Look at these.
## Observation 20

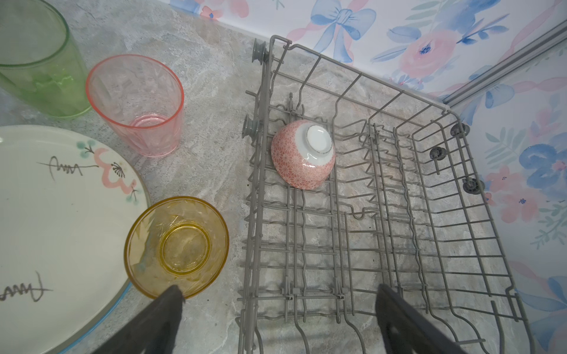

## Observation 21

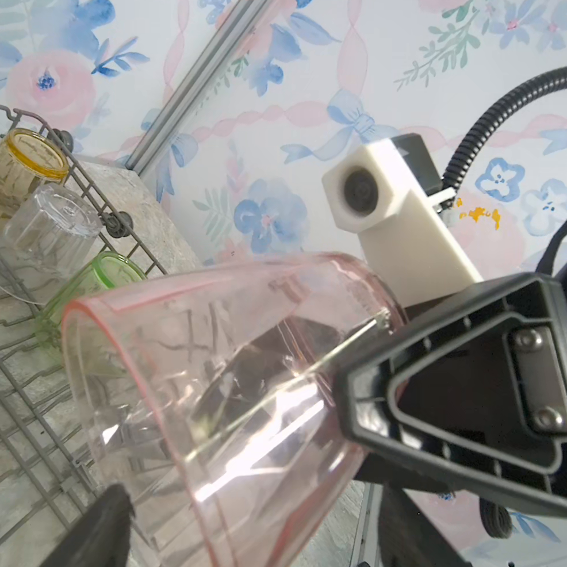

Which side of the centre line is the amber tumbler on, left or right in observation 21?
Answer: left
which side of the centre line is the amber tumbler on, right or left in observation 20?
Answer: left
